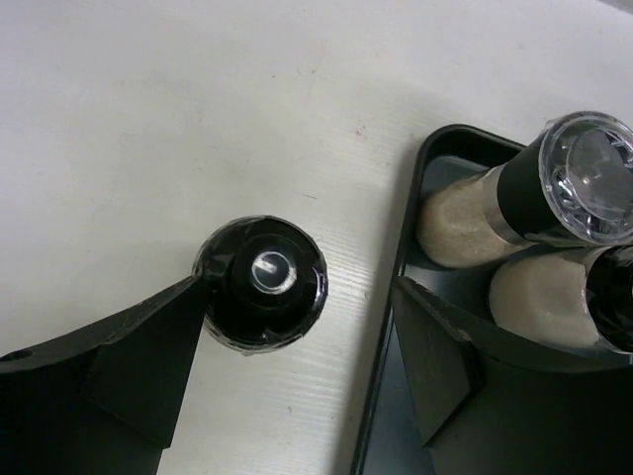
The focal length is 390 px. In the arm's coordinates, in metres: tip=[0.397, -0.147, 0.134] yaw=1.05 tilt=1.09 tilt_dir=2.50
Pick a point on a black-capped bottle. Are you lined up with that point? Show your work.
Black-capped bottle: at (262, 280)
Going straight down, the gripper lands at: (294, 287)
Error right in the image ≈ -0.013 m
Error up in the image ≈ 0.002 m
Image right, in the arm's axes = (cos(yaw), sin(yaw)) = (cos(1.05), sin(1.05)) = (0.498, 0.867)
Image up, in the arm's axes = (-sin(yaw), cos(yaw)) = (-0.867, 0.498)
Move = error right · image right + error up · image up = -0.013 · (0.498, 0.867) + 0.002 · (-0.867, 0.498) = (-0.008, -0.010) m
Goal = tip + move = (0.397, -0.147) + (-0.008, -0.010) = (0.389, -0.157) m
Length of the move = √((-0.008)² + (-0.010)²) = 0.013 m
Lined up (within 0.02 m)? 0.013 < 0.02, so yes
